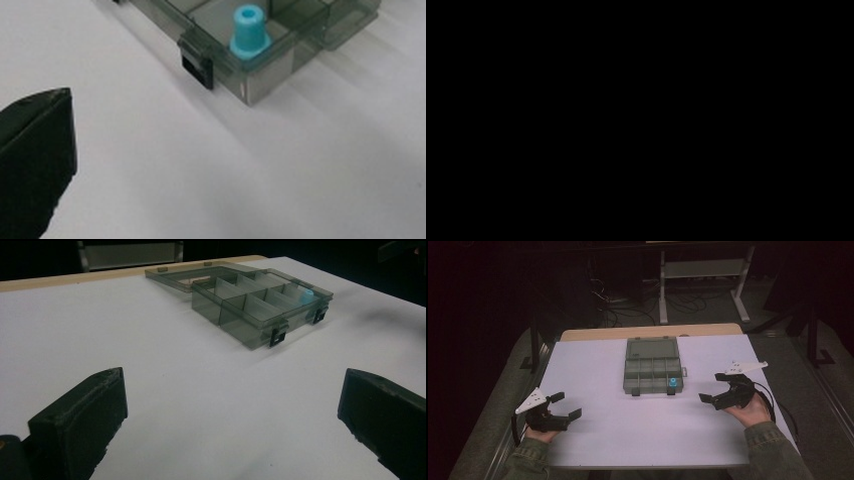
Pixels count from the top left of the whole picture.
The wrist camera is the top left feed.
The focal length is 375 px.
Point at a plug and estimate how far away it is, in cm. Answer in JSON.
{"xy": [250, 31], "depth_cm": 21.5}
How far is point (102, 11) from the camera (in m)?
0.29
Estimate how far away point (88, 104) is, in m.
0.24
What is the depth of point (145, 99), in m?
0.23
